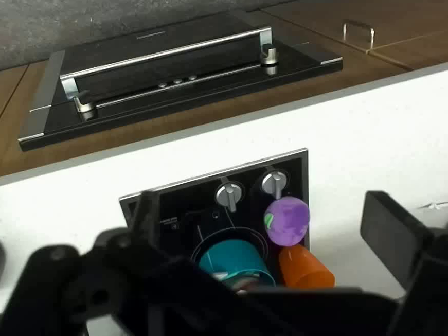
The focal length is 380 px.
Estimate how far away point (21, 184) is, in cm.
52.6
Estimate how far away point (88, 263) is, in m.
0.113
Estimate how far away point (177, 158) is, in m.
0.546
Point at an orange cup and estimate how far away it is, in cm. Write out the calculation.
Position in the image: (306, 275)
Edges: (280, 266), (324, 266)
Apparent span = 324 − 280 = 44 px
True span ≈ 7.6 cm
Distance from the camera = focal length × true span / apparent span = 380 × 7.6 / 44 = 65.6 cm
